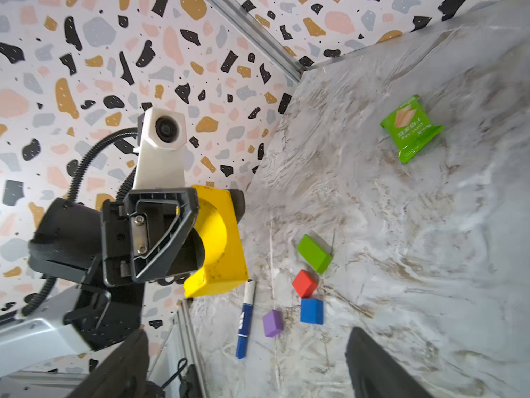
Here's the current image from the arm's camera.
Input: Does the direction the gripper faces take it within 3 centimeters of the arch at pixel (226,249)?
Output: Yep.
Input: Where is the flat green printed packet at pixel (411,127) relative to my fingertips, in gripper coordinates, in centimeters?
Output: right by 21.5, up by 3.7, forward by 24.9
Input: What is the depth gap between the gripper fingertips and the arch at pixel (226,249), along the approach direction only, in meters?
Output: 0.052
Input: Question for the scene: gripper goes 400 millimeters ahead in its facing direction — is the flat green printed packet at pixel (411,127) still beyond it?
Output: Nope.
